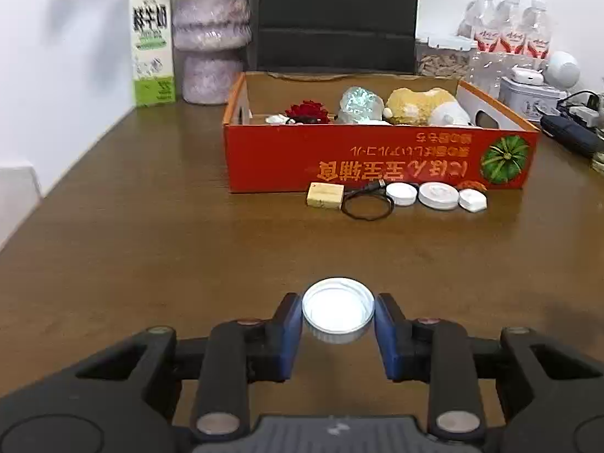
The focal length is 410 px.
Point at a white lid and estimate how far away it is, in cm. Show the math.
Pixel: (436, 195)
Edges: (419, 194), (458, 198)
Apparent span = √((458 - 419)² + (198 - 194)²) = 39 px
True span ≈ 4.0 cm
Depth = focal length · true span / apparent span = 410 · 4.0 / 39 = 42.1 cm
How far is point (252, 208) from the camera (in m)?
0.376
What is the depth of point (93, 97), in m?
0.722
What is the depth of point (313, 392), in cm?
21.1
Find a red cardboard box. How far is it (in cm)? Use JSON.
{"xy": [267, 158], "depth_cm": 37.8}
